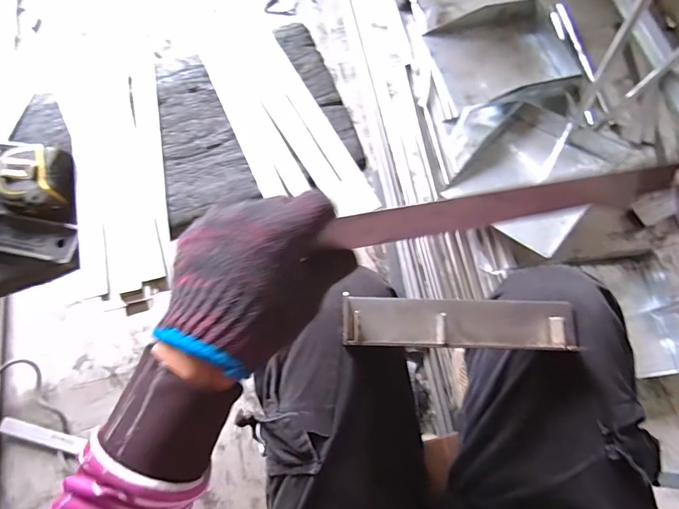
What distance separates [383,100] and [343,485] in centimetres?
87.8

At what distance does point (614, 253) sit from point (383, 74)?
2.125ft

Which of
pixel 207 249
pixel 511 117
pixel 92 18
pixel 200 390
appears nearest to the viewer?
pixel 200 390

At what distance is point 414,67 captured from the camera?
1049 mm

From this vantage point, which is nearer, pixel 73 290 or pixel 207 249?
pixel 207 249

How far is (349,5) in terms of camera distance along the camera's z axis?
1.12 meters

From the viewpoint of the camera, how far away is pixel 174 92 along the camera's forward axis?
0.55 m

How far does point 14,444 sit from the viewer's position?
0.76m

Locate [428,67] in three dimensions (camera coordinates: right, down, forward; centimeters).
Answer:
(21.7, -45.4, 103.3)

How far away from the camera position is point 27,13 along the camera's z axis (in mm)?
1079

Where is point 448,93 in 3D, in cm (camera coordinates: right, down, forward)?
(25.8, -38.0, 100.5)

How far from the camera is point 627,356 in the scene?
1.291ft

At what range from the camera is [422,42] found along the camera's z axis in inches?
41.37

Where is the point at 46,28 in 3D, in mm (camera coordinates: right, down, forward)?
(-744, -575, 1070)

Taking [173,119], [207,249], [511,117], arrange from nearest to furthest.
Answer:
[207,249], [173,119], [511,117]

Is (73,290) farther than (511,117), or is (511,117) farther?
(511,117)

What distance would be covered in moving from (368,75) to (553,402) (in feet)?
2.90

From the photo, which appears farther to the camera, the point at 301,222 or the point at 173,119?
the point at 173,119

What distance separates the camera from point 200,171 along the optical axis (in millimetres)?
514

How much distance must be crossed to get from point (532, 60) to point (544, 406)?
39.37 inches

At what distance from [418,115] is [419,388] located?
2.010 feet

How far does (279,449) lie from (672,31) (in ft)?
4.65

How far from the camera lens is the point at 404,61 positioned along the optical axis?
41.87 inches
